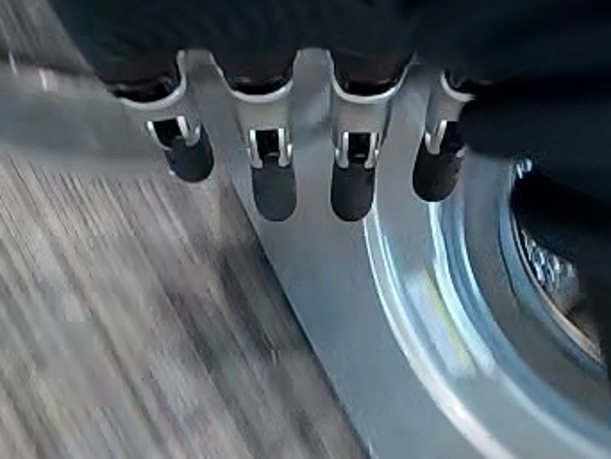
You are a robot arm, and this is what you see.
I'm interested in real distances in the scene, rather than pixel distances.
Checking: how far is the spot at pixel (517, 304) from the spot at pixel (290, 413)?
About 13.0 in
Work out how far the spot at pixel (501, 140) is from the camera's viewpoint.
About 3.0 in
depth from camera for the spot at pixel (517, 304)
About 17.4 in
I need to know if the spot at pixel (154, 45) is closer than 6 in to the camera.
Yes
